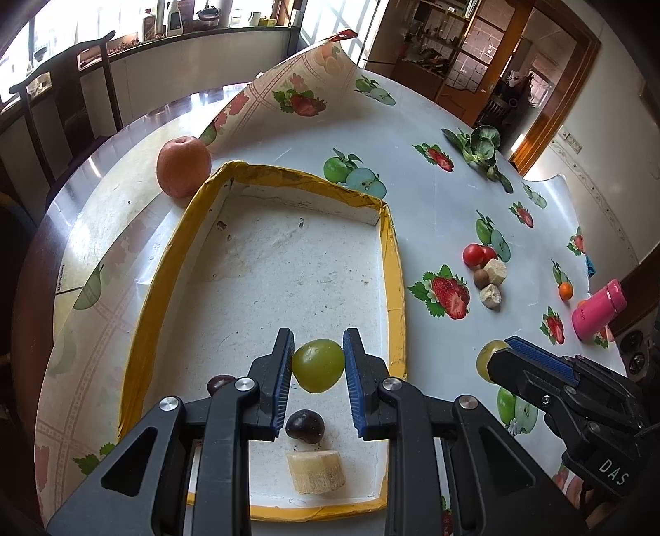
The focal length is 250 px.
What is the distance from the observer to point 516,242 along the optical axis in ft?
1.202

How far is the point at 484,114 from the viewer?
203.1 cm

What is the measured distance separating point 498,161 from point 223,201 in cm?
63.4

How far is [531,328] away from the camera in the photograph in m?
0.270

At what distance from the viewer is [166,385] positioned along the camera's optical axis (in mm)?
157

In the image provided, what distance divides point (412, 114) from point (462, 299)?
38.7 cm

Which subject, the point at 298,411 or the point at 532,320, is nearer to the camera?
the point at 298,411

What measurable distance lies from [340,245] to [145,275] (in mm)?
204

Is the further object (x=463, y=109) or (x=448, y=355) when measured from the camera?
(x=463, y=109)

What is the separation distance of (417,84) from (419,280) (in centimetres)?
209.2

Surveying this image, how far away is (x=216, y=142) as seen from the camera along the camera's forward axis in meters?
0.306

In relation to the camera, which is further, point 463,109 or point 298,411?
point 463,109

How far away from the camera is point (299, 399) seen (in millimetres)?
178

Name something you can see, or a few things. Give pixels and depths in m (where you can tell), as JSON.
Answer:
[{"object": "tray", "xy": [164, 264], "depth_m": 0.165}, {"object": "dark fruit", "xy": [218, 382]}, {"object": "green grape", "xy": [487, 360], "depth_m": 0.107}]

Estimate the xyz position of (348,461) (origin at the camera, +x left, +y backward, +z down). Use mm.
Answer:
(-24, -155, 147)

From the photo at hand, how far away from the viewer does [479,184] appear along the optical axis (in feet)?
1.333

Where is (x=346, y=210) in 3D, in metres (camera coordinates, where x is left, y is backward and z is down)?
(-0.033, -0.283, -0.068)

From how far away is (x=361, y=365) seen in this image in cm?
9.1
